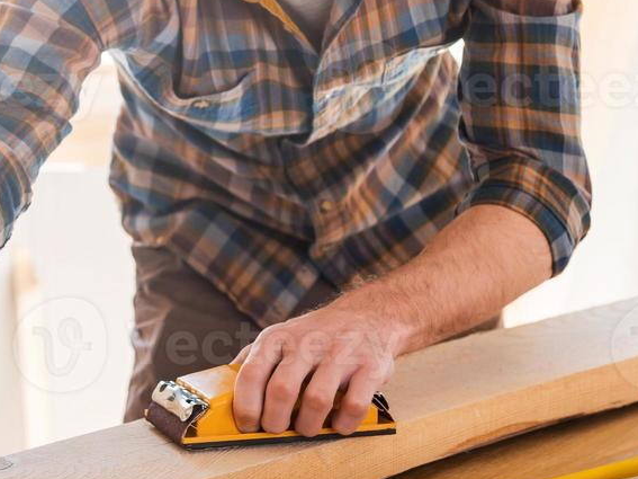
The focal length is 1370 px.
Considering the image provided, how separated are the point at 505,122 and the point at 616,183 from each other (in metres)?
1.71

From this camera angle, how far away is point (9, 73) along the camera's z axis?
61.9 inches

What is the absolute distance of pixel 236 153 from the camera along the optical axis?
196 centimetres

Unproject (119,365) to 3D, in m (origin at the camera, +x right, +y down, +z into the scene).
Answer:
(-0.48, 0.31, 3.33)

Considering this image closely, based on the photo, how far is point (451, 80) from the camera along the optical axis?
217 cm

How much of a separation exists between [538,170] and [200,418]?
707 millimetres

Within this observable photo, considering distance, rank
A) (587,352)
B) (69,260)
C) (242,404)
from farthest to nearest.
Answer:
(69,260) → (587,352) → (242,404)

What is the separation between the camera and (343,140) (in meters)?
1.97

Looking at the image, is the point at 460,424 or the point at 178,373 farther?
the point at 178,373

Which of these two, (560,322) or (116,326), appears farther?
(116,326)

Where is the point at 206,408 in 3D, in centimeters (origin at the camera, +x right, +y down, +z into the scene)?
(-11, 16, 132)

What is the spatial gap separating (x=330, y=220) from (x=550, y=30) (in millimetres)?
411

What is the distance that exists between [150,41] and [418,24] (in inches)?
14.4

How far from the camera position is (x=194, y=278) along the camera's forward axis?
2086mm

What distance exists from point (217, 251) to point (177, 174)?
131 millimetres

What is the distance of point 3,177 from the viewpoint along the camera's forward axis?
1509 mm

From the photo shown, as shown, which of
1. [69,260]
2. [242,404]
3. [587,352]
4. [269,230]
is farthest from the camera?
[69,260]

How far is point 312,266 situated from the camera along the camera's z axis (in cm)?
205

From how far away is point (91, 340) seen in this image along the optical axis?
3.30 meters

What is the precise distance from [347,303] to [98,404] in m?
1.90

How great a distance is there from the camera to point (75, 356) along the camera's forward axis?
329 centimetres

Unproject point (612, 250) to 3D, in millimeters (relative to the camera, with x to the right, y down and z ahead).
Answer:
(721, 23, 3543)

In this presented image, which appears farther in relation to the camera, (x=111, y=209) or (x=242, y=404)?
(x=111, y=209)
